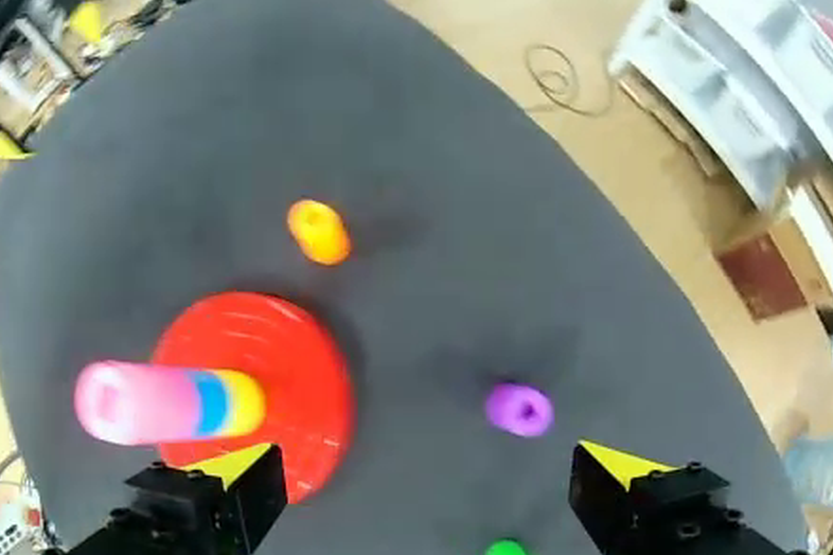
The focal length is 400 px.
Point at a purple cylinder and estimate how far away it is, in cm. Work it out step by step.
Position in the image: (515, 408)
Endpoints: (511, 431), (529, 387)
Size in the image = sqrt((529 - 511)^2 + (431 - 387)^2) = 48 px
True size ≈ 3.1 cm
Depth = focal length * true size / size in the image = 400 * 3.1 / 48 = 25.8 cm
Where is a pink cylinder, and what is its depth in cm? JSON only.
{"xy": [129, 402], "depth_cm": 12.8}
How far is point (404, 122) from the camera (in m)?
0.336
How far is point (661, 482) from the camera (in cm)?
7.1
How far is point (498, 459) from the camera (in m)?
0.289
